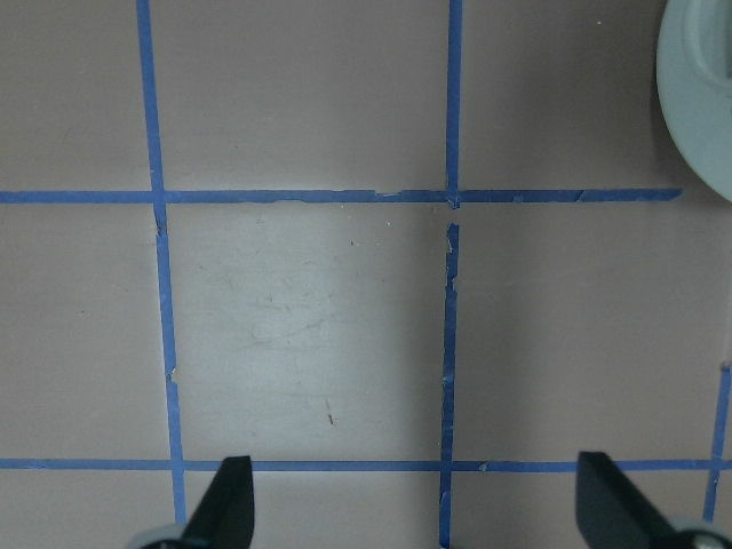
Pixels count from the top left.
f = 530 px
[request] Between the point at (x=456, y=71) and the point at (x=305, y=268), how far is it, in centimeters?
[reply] 19.6 centimeters.
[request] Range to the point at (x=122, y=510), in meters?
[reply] 0.484 meters.
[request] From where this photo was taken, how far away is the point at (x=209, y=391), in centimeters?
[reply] 46.2 centimeters.
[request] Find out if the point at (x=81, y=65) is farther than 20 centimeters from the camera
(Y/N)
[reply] Y.
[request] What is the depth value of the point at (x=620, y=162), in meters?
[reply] 0.422 meters.
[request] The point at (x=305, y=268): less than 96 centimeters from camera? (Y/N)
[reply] Y.
